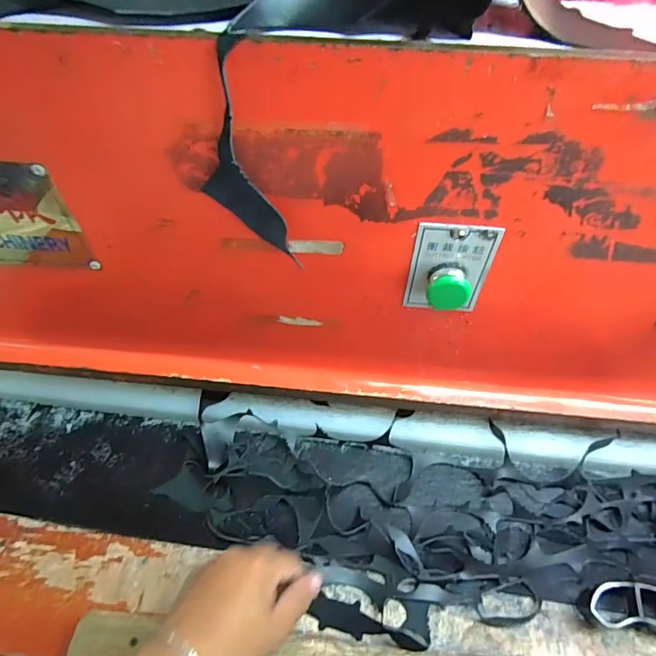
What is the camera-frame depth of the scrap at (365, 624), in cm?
39.2
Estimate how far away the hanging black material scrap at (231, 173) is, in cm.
27.8
